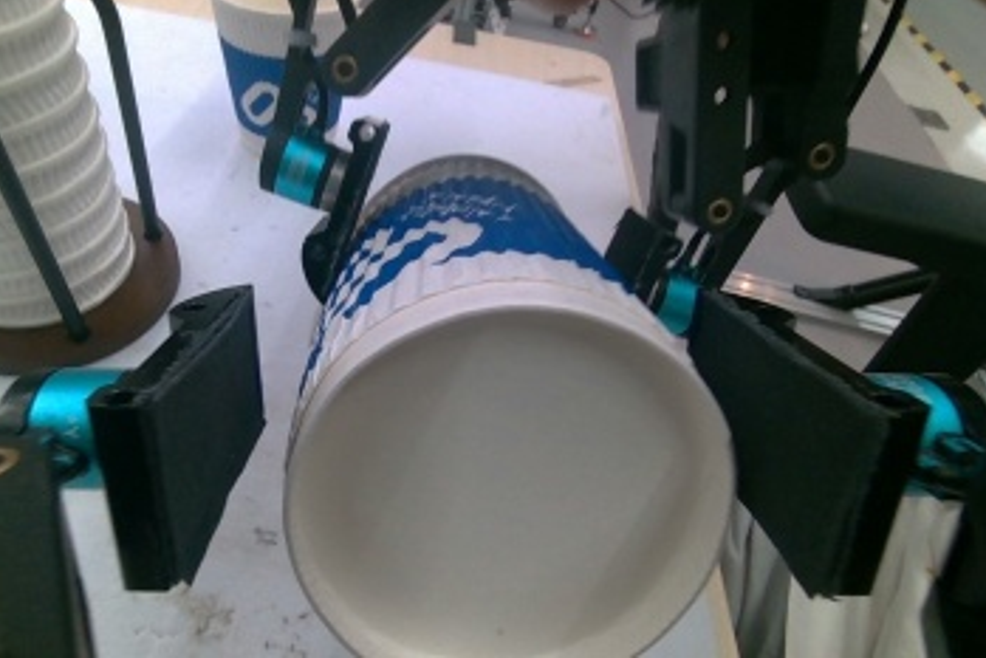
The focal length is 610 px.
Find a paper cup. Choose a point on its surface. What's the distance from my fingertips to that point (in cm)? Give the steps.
Where the fingertips would meet: at (472, 352), depth ≈ 11.2 cm
Paper cup: at (509, 461), depth ≈ 7.6 cm
Ahead = object depth − fingertip depth = 7.6 − 11.2 = -3.6 cm
Right of the fingertips ≈ 0.1 cm
Down from the fingertips ≈ 1.1 cm
Distance = √(ahead² + right² + down²) = √((-3.6)² + 0.1² + 1.1²) = 3.8 cm
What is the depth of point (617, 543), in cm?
8.0
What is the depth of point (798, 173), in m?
0.130
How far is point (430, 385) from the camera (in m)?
0.072
